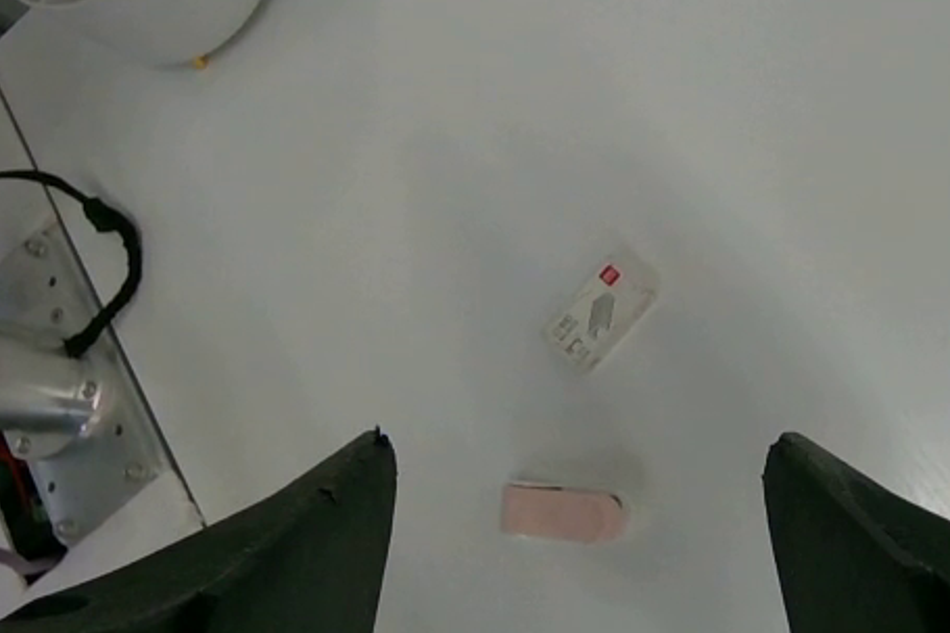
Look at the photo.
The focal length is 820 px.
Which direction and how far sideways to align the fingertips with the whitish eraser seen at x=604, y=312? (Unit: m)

Right 0.01 metres

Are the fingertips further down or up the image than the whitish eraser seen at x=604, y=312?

Down

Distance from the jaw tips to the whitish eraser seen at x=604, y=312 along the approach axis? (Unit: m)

0.20 metres

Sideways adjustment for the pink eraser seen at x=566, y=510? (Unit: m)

Left 0.01 metres

